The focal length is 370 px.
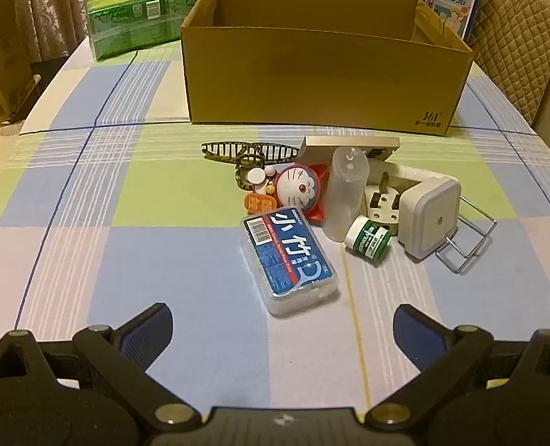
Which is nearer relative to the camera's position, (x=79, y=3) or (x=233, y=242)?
(x=233, y=242)

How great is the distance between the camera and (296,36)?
34.6 centimetres

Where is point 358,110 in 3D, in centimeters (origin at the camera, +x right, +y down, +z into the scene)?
(9.9, -13.5, 42.3)

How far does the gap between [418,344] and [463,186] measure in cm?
33.7

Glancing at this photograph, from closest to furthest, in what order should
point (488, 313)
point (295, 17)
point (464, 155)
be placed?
point (488, 313) < point (464, 155) < point (295, 17)

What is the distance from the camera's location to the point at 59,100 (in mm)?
476

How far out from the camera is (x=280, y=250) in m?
0.286

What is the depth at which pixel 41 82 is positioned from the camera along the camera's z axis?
1199 millimetres

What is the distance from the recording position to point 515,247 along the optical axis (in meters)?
0.334

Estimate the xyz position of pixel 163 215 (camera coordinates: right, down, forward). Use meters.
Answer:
(-0.107, -0.007, 0.346)

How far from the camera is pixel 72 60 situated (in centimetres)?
55.6

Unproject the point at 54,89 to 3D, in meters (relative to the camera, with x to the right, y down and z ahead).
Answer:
(-0.360, -0.216, 0.495)

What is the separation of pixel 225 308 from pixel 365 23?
49.0 centimetres

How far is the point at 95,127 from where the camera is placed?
435 mm

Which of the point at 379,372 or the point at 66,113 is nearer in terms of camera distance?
the point at 379,372

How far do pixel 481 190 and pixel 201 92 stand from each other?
0.349m

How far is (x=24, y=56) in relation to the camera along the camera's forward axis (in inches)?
40.08

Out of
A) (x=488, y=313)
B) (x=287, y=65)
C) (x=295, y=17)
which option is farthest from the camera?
(x=295, y=17)

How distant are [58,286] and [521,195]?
0.517 metres

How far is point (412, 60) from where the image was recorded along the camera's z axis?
0.363 metres

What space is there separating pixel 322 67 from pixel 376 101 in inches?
3.19

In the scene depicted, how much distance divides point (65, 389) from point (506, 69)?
1.077m

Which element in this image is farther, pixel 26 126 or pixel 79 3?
pixel 79 3
